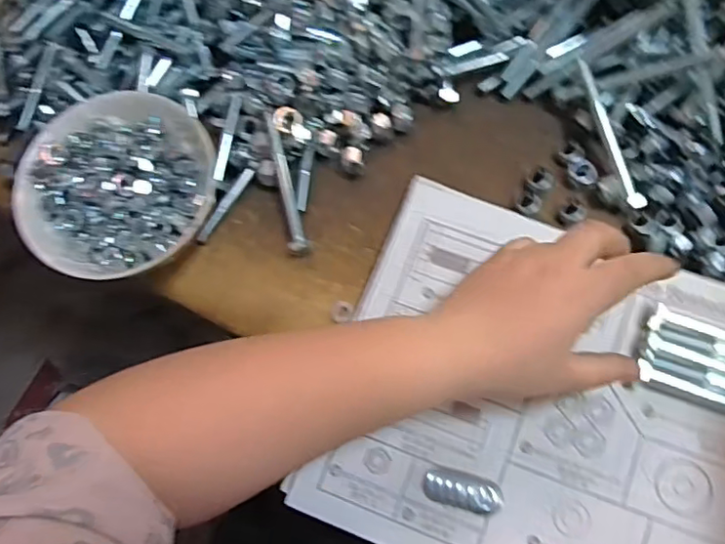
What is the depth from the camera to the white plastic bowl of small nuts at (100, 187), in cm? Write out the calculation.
Edges: (11, 189), (215, 188)
True size across the view ≈ 14.2 cm
Size in the image = √((215 − 11)² + (189 − 188)²) = 204 px
Focal length ≈ 590 px
Depth = focal length × true size / size in the image = 590 × 14.2 / 204 = 41.1 cm
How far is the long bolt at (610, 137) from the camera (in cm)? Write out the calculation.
Edges: (578, 62), (640, 210)
True size across the view ≈ 10.8 cm
Size in the image = √((640 − 578)² + (210 − 62)²) = 160 px
Depth = focal length × true size / size in the image = 590 × 10.8 / 160 = 39.8 cm
